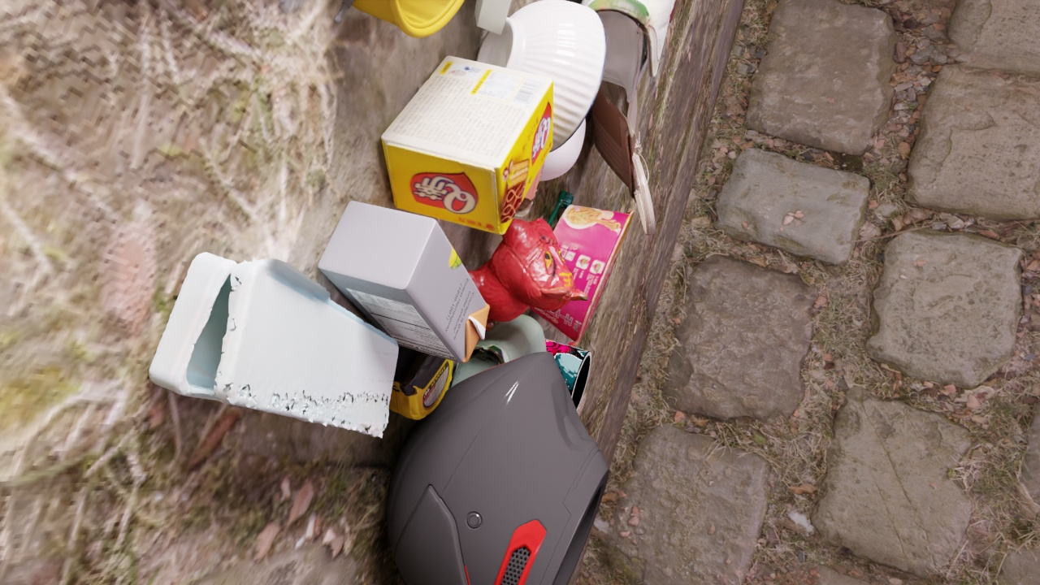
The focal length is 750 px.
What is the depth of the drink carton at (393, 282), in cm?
49.2
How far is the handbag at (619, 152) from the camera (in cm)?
92.2
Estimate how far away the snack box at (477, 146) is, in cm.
50.9
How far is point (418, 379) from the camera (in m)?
0.567
